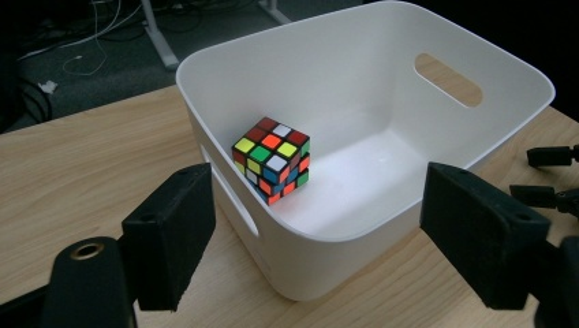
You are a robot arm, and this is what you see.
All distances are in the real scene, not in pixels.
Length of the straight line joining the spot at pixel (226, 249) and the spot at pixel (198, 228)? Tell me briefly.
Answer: It comes to 212 millimetres.
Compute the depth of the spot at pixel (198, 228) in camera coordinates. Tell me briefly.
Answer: I'd estimate 85 millimetres.
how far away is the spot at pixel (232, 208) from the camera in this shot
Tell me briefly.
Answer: Depth: 232 millimetres.
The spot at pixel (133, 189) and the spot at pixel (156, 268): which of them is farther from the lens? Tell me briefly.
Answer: The spot at pixel (133, 189) is farther.
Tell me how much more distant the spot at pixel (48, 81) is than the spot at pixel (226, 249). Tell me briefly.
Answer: Depth difference is 1102 millimetres.
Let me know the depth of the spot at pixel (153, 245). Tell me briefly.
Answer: Maybe 66 millimetres.
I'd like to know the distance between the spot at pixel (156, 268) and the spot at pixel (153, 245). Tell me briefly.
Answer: The distance is about 6 millimetres.
